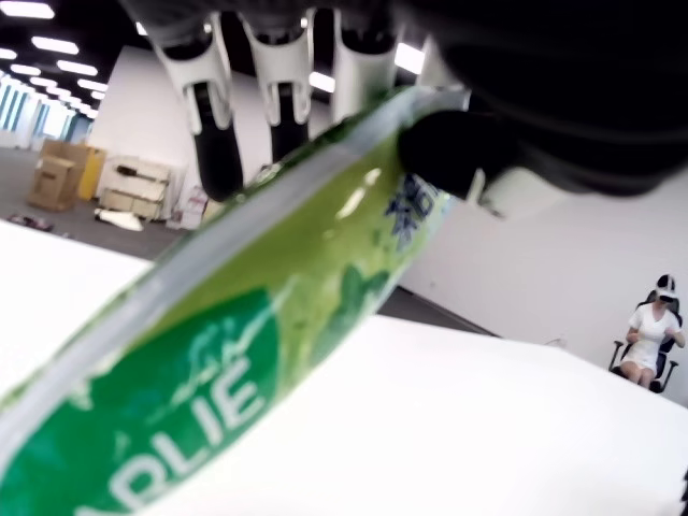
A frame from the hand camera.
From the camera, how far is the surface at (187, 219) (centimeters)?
526.9cm
